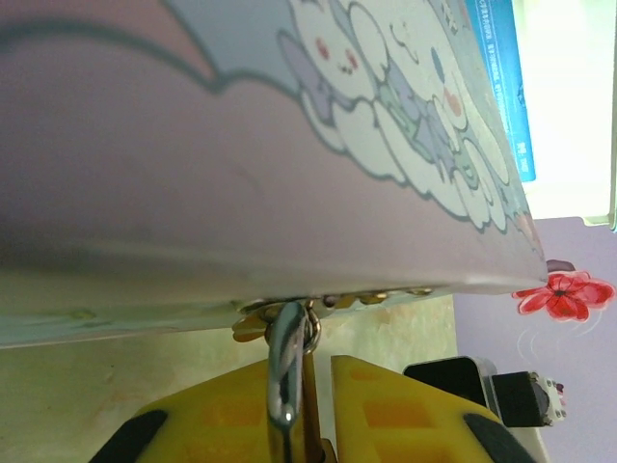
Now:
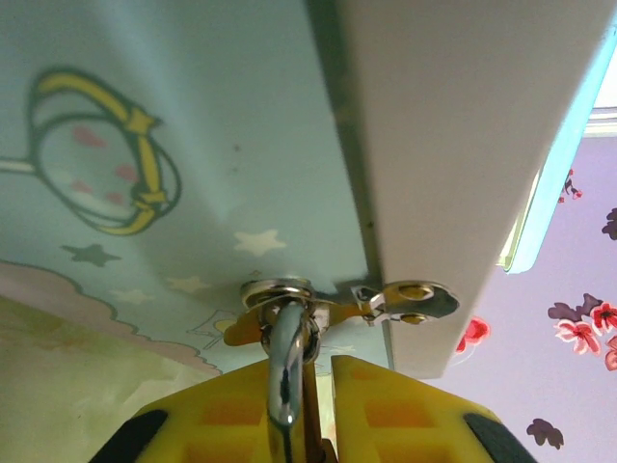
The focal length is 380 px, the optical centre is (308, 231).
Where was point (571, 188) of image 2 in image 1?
out of view
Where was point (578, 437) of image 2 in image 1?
out of view
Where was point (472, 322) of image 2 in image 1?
[592, 286]
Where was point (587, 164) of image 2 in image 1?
out of view
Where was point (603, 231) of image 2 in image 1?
out of view
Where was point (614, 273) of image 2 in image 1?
out of view
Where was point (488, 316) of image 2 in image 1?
[611, 276]
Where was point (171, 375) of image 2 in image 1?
hidden
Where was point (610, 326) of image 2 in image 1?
out of view
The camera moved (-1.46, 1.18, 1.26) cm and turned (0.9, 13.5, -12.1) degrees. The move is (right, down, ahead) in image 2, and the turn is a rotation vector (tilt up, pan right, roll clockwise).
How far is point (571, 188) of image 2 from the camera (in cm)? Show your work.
In image 1: out of view, so can't triangulate
Depth ≈ 62.1 cm
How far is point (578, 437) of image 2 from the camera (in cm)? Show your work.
In image 1: out of view, so can't triangulate
Depth ≈ 48.7 cm
